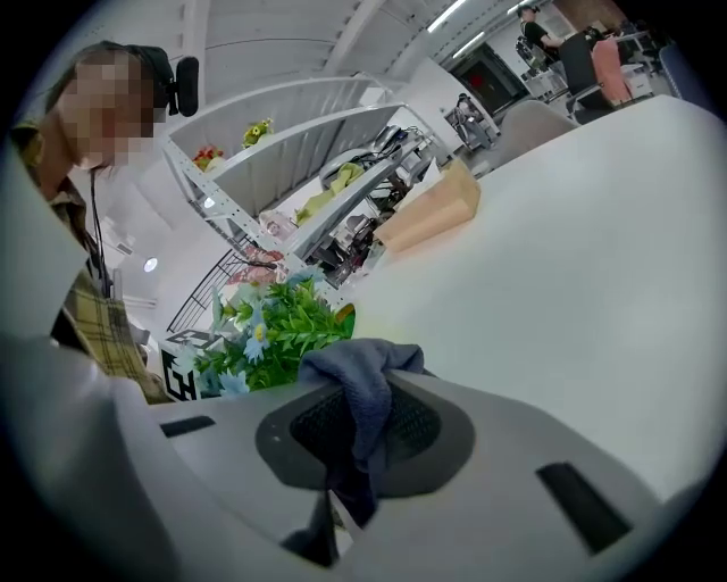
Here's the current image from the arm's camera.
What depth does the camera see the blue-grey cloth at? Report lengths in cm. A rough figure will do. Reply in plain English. The camera is 9 cm from the blue-grey cloth.
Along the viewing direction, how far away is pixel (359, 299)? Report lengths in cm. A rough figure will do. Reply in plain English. The depth is 43 cm.
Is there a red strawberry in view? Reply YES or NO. NO
